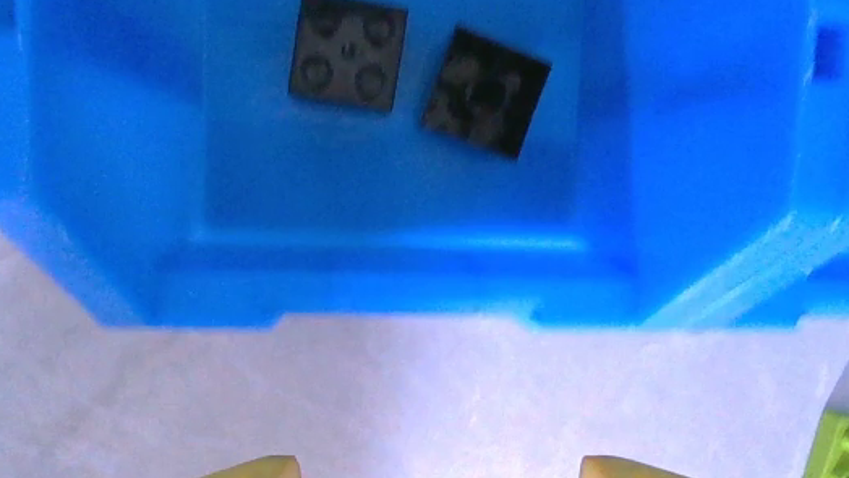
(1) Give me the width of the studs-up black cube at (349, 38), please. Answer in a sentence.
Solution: To fit around the studs-up black cube at (349, 38), the fingers should spread 3.1 cm.
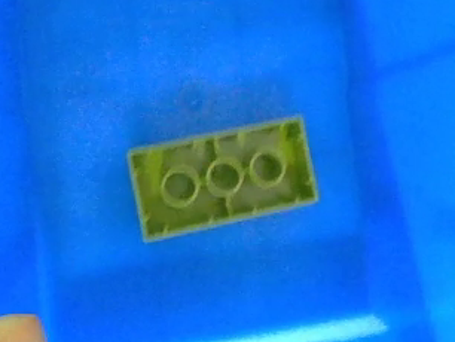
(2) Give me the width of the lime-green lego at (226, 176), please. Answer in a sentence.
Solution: To fit around the lime-green lego at (226, 176), the fingers should spread 3.1 cm.
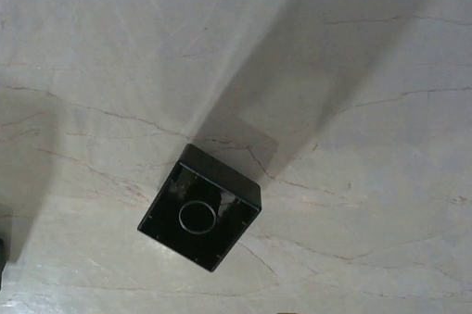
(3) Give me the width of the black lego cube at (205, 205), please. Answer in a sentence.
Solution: To fit around the black lego cube at (205, 205), the fingers should spread 3.1 cm.
